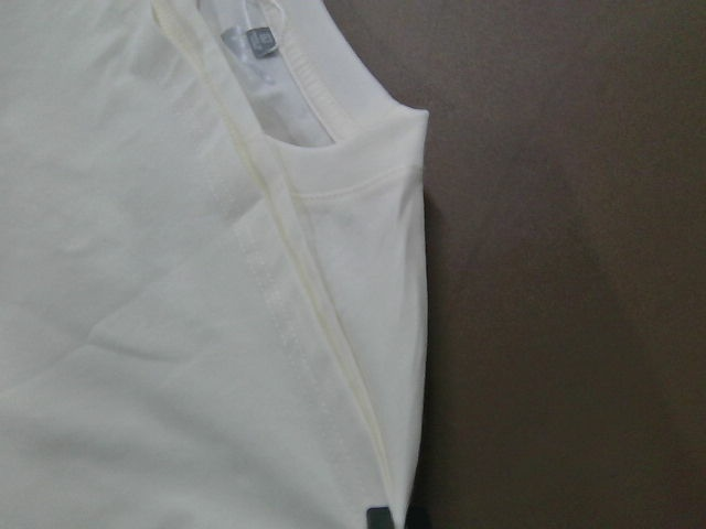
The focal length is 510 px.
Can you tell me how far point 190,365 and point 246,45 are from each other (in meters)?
0.15

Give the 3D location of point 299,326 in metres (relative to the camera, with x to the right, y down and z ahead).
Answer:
(-0.023, 0.027, 0.212)

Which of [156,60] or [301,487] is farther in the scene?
[156,60]

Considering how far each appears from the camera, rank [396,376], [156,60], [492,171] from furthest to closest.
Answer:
[156,60], [492,171], [396,376]

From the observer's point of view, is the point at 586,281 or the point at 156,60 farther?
the point at 156,60

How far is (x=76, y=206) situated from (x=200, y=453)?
13.4 centimetres

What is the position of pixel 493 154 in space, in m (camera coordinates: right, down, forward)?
(0.059, -0.046, 0.215)

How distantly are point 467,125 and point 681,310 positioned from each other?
0.367ft

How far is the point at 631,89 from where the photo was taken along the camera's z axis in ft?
0.68

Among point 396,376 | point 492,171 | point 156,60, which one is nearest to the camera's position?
point 396,376

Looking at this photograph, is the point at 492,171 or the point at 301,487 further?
the point at 492,171

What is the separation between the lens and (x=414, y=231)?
21.0cm

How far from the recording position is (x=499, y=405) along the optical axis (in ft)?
0.68

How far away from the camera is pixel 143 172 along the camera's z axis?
245 millimetres

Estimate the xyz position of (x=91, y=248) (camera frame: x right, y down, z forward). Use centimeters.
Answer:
(-12.7, -0.7, 24.6)

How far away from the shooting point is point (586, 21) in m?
0.21

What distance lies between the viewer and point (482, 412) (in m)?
0.21

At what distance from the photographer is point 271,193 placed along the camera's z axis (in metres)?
0.23

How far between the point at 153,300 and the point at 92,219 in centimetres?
5.3

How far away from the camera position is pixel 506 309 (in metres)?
0.21

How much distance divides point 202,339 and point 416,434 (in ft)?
0.35

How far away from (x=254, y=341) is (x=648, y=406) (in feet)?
0.52

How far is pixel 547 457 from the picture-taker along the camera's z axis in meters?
0.20
